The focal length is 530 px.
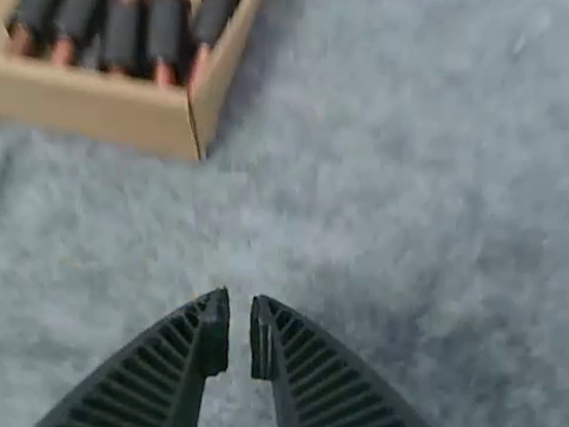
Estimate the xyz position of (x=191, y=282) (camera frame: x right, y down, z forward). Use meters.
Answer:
(-0.032, 0.024, 0.186)

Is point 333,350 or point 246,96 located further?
point 246,96

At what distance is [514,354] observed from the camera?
17.7 centimetres

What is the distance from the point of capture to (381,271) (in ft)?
0.620

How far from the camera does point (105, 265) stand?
0.187m

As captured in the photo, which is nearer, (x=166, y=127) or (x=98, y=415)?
(x=98, y=415)

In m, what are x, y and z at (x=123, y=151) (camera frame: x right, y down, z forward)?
(-0.063, -0.024, 0.207)

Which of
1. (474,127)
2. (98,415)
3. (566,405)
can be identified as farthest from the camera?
(474,127)

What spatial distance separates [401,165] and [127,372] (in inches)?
5.56

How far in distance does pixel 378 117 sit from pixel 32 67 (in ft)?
0.427

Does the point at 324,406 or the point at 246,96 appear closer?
the point at 324,406

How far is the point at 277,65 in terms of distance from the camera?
22.9 cm

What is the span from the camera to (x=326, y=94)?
222mm

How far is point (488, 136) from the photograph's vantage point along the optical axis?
0.214m

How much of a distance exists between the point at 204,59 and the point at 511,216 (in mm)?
134

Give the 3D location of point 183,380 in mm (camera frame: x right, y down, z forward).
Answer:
(-18, 30, 97)

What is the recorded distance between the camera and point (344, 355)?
4.02 inches

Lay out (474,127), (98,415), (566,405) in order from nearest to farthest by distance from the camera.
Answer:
1. (98,415)
2. (566,405)
3. (474,127)

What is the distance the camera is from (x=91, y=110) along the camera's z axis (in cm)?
19.0

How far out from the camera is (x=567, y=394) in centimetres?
17.2

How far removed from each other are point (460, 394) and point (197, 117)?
12.6 cm

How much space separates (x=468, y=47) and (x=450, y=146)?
5.7 centimetres

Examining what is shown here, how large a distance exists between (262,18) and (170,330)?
176 millimetres
